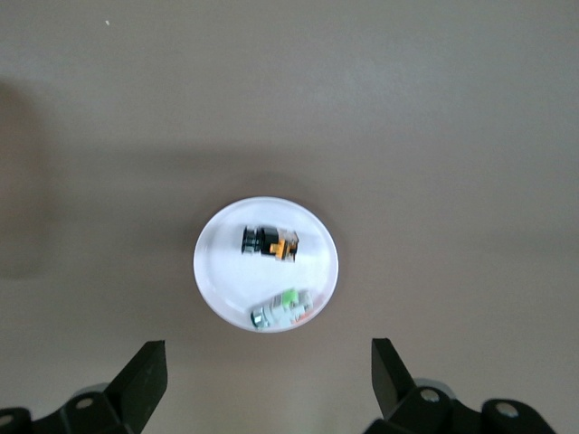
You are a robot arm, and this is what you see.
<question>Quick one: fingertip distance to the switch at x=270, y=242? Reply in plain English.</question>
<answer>The switch at x=270, y=242 lies roughly 0.253 metres from the fingertips.</answer>
